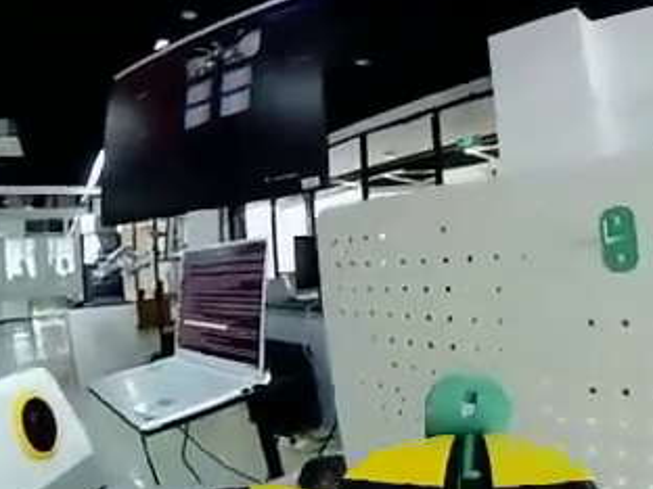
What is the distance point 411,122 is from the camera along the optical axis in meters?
4.35

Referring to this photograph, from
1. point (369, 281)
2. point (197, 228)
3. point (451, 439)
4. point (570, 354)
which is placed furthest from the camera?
point (197, 228)

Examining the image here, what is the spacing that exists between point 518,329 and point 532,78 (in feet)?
9.10

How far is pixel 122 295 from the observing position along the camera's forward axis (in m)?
4.58

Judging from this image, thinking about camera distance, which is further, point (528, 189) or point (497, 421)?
point (528, 189)

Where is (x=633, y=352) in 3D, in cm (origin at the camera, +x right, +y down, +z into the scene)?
(19.9, 7.6, 23.8)

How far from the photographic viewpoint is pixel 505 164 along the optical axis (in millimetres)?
2740

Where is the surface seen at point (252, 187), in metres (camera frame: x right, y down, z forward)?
(-0.123, -0.091, 0.713)

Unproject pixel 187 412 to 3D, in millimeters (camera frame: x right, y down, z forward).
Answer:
(-223, 246, 615)

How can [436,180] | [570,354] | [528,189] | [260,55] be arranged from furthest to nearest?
[436,180] → [260,55] → [528,189] → [570,354]

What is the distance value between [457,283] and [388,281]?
0.09 metres

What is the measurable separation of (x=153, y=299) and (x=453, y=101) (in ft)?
11.48

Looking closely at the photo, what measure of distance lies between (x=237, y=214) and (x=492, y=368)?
66.8 cm

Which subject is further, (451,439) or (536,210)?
(536,210)

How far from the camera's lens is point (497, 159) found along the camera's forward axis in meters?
3.53

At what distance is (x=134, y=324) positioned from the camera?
3874mm

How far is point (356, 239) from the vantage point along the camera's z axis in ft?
1.52

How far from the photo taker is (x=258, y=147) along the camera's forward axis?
2.305ft

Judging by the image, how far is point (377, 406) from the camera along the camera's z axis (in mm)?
457

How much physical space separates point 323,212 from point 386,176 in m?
4.29

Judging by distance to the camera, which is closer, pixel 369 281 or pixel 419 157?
pixel 369 281

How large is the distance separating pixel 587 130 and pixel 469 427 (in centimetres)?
268.8

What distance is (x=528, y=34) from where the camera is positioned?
2.55m
